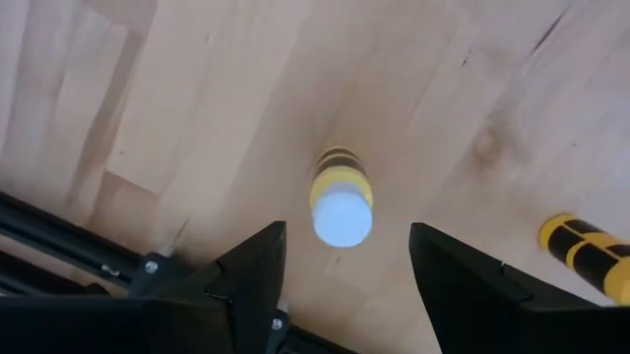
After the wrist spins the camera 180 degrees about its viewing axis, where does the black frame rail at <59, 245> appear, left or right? Right
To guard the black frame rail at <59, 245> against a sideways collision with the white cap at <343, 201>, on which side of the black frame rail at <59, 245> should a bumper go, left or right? Right
